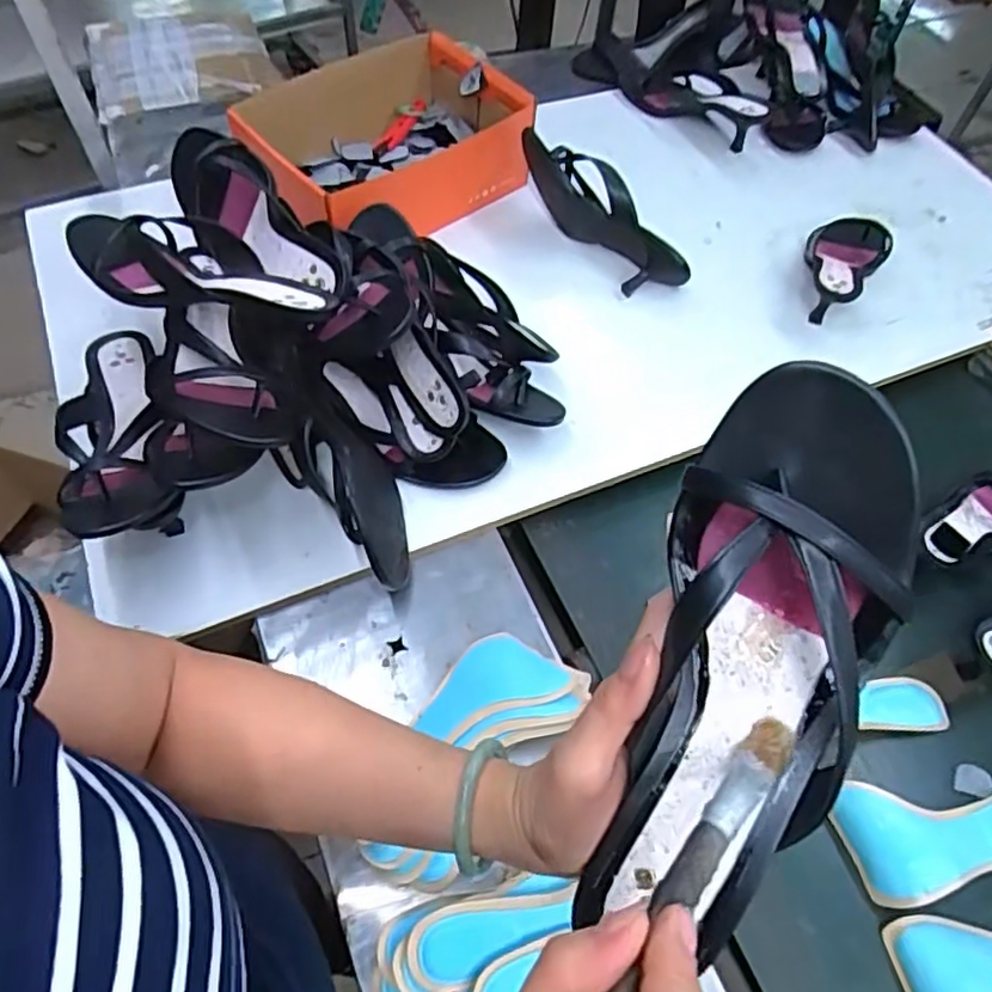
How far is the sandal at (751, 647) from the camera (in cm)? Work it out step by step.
Endpoints: (851, 373), (701, 970)
Actual span ~ 23.6 cm
Apparent span = sqrt((851 - 701)**2 + (970 - 373)**2) = 616 px
Focal length ~ 710 px
Distance = focal length * actual span / apparent span = 710 * 23.6 / 616 = 27.2 cm
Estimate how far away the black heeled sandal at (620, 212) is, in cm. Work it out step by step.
Endpoints: (532, 127), (650, 281)
Actual span ~ 22.9 cm
Apparent span = sqrt((650 - 532)**2 + (281 - 127)**2) = 194 px
Distance = focal length * actual span / apparent span = 710 * 22.9 / 194 = 83.8 cm
